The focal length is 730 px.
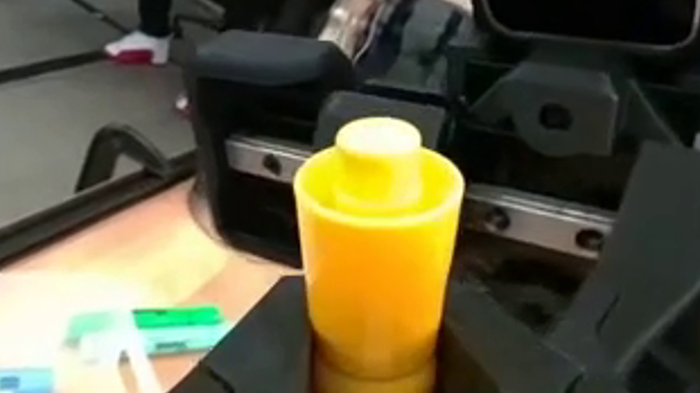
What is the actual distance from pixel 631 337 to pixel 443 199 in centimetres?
5.4

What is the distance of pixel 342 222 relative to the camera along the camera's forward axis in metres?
0.080

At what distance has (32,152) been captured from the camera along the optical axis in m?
2.144

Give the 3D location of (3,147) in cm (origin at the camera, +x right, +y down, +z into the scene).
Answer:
(-103.8, -14.5, 210.2)

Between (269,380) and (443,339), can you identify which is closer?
(269,380)

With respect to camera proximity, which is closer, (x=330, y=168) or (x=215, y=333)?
(x=330, y=168)

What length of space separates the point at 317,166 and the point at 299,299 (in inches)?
0.79

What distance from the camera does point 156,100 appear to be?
9.039ft

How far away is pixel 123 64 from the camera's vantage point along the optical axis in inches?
113.86

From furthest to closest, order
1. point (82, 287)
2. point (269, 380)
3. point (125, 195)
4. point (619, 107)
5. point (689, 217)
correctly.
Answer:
point (125, 195) → point (82, 287) → point (619, 107) → point (689, 217) → point (269, 380)

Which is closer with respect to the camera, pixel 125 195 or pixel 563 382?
pixel 563 382

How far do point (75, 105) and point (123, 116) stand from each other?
0.168m

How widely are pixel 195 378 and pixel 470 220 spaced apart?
104mm

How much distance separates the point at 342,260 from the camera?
0.082 m

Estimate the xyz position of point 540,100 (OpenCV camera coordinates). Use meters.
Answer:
(0.040, -0.020, 0.158)

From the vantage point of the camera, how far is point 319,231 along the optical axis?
0.269 ft

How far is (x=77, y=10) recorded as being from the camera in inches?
124.26

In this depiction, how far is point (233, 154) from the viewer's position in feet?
0.629

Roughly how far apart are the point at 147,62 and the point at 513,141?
3.017 metres

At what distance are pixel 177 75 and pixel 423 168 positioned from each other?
309.7cm

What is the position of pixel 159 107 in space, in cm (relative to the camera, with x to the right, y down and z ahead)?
(-72.4, -33.8, 271.2)

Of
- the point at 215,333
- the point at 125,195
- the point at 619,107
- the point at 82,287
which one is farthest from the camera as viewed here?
the point at 125,195

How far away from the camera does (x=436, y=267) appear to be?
0.086m
